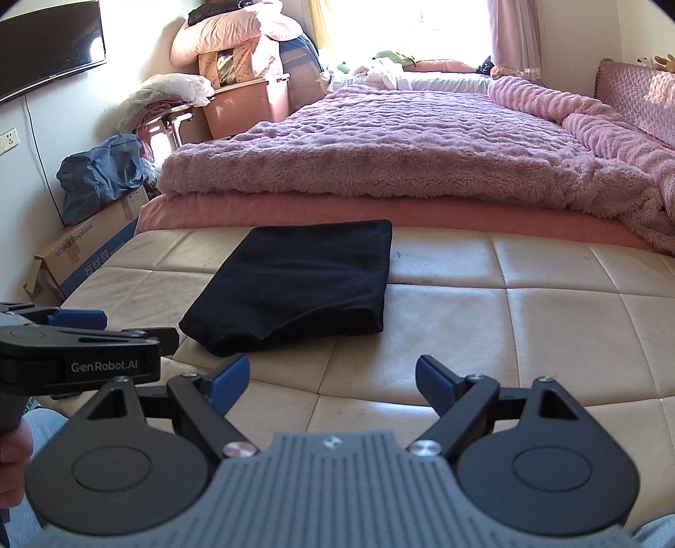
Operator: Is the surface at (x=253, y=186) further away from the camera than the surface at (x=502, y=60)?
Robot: no
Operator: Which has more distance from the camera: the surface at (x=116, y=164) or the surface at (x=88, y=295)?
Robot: the surface at (x=116, y=164)
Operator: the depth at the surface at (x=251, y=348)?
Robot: about 32.2 cm
